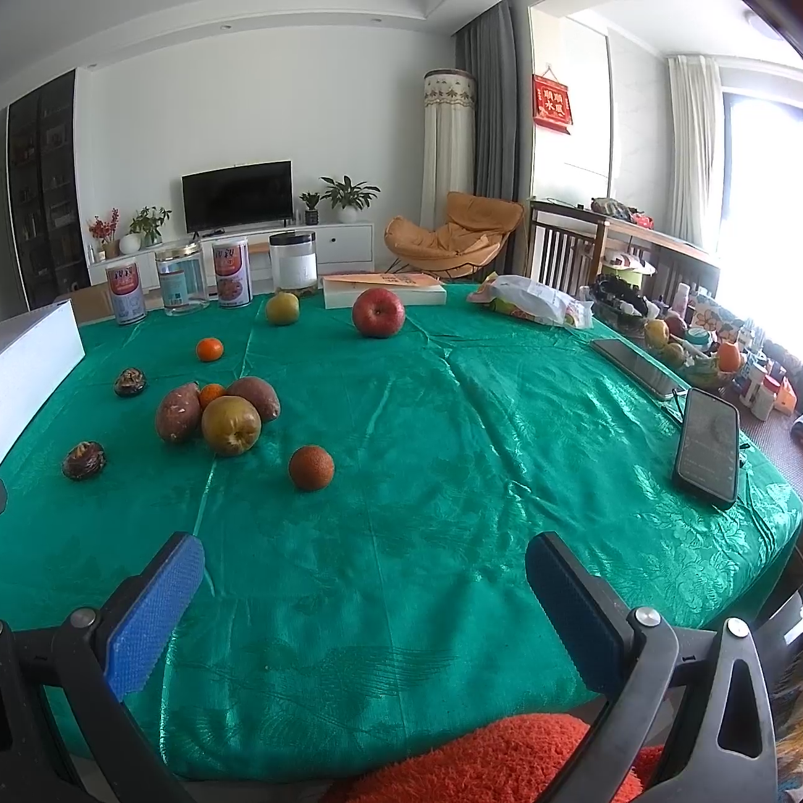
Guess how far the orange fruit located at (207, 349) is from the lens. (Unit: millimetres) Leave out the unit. 443
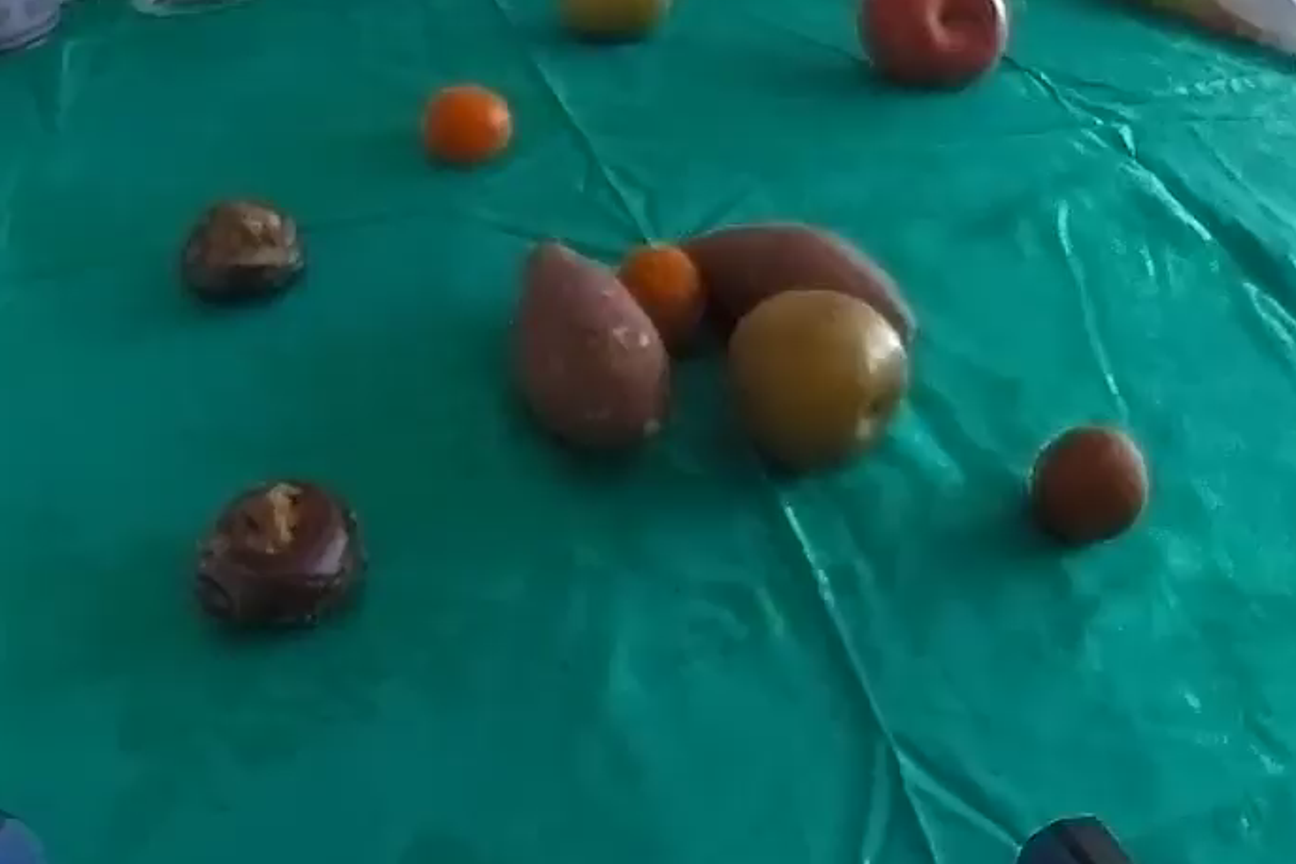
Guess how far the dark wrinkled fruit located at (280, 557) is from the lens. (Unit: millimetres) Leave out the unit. 276
